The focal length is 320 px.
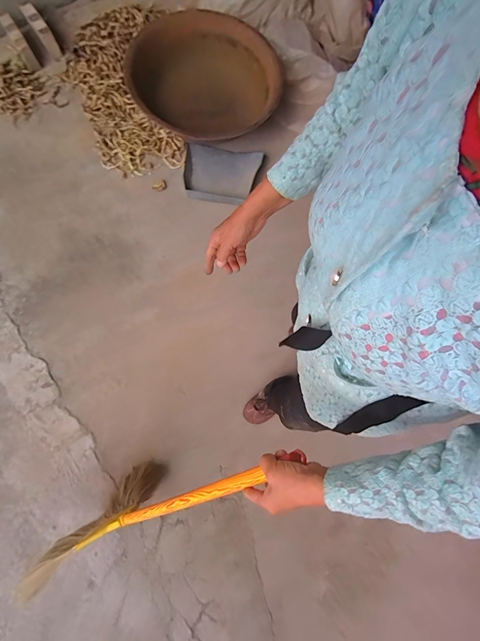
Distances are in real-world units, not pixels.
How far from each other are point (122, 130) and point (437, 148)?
1.524 meters

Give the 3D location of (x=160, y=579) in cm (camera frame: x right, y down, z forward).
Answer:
(-26.2, 85.7, 104.8)

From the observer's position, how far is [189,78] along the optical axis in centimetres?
131.6

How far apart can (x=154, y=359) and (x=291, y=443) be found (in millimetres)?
605

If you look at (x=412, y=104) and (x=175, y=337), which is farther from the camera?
(x=175, y=337)

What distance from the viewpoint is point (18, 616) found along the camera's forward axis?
1.000 m

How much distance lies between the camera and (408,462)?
35.1 cm

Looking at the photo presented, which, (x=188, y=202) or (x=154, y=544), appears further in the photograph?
(x=188, y=202)

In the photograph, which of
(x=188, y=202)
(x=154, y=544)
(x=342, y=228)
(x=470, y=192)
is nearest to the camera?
(x=470, y=192)

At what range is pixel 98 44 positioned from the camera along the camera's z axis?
1.398 metres

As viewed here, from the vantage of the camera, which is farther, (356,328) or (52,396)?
(52,396)

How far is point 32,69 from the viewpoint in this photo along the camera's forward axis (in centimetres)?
137.0

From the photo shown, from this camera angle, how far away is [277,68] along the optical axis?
52.18 inches

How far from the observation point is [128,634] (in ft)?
3.260

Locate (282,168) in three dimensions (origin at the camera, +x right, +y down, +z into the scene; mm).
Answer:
(62, -219, 461)

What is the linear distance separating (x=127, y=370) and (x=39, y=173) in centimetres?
91.5

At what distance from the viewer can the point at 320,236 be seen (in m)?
0.299

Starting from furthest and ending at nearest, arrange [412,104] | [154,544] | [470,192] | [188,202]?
[188,202], [154,544], [412,104], [470,192]

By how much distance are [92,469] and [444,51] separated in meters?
1.318

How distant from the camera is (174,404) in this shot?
1.209 metres

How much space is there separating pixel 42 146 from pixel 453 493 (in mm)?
1731

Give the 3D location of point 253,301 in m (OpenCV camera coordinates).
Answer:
(0.055, -0.074, 1.253)

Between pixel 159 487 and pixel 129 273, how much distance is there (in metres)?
0.797
